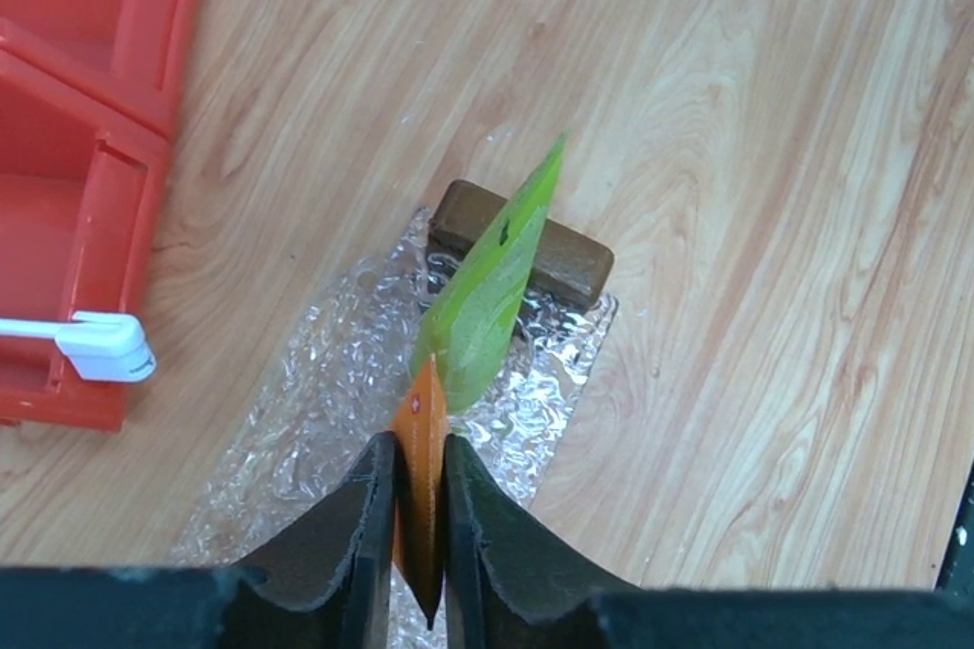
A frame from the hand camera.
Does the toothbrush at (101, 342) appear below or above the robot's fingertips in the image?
The toothbrush at (101, 342) appears above the robot's fingertips in the image.
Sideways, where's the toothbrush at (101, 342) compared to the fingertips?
4.2 in left to line up with the toothbrush at (101, 342).
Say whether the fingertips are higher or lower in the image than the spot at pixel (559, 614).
The fingertips are higher in the image.
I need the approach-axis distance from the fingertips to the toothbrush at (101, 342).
Something like 2.6 in.
